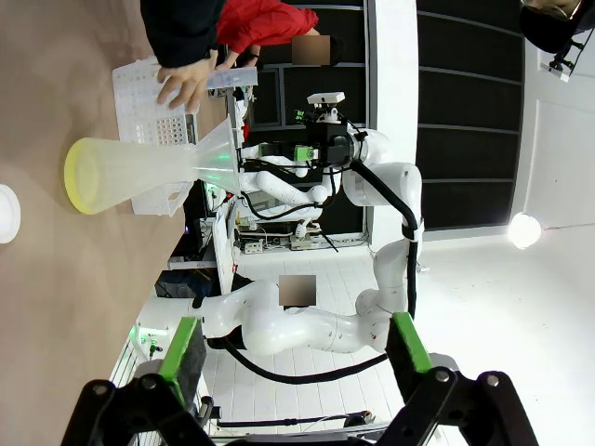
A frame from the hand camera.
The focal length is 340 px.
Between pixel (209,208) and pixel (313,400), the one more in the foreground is pixel (209,208).
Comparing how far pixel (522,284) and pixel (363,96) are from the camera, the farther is pixel (363,96).
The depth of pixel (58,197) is 0.33 metres.
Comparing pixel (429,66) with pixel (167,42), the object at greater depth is pixel (429,66).
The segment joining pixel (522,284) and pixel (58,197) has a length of 4.70 metres.
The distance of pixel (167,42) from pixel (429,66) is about 4.59 metres.
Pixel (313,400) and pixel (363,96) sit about 3.95 metres from each other.
